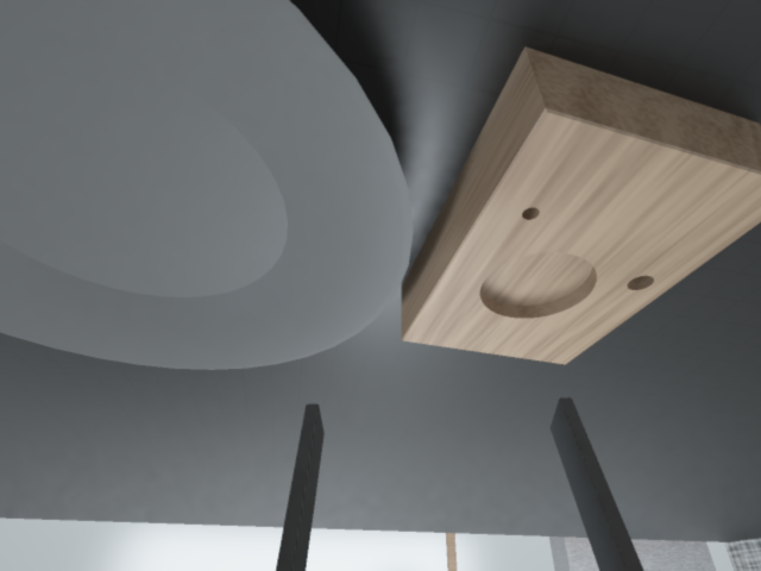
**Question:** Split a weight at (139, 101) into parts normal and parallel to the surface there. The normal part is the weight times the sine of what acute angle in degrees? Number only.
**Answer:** 90

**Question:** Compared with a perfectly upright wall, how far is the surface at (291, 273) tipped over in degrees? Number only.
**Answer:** 67

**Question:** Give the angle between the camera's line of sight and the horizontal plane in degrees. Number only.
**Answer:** 36

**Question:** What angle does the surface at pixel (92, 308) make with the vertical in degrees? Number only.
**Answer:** 68

